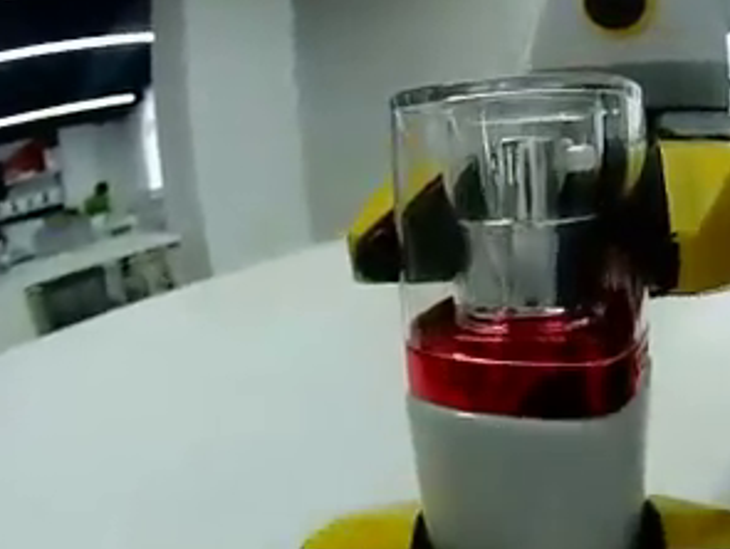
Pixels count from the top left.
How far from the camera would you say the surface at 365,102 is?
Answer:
It's about 3.661 m away.
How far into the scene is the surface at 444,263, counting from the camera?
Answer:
Roughly 0.076 m.
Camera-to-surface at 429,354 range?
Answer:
About 0.078 m.
